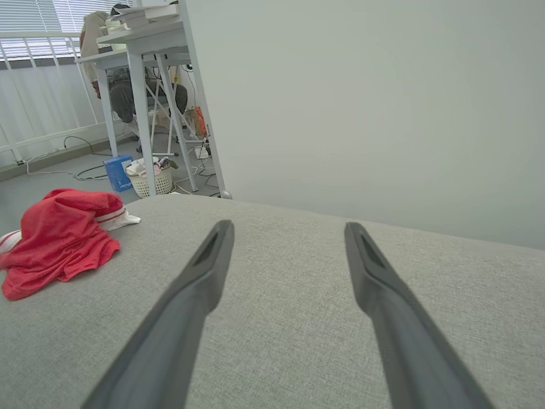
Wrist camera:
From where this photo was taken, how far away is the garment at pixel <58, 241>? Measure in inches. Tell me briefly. 14.6 inches, roughly.
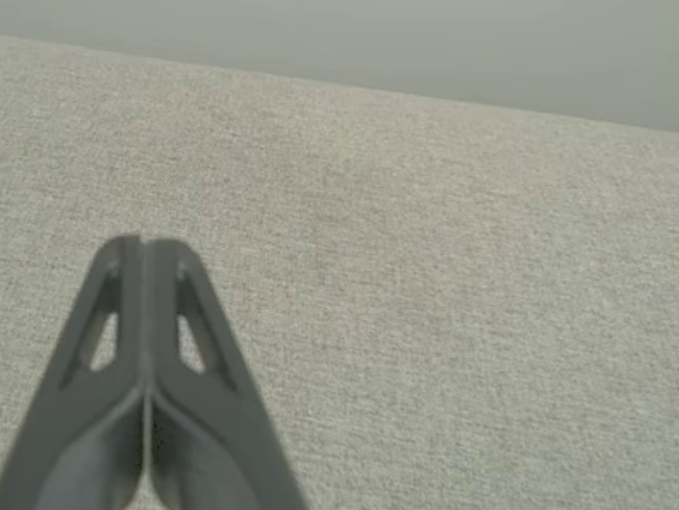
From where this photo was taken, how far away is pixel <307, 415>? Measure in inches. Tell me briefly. 11.0 inches, roughly.
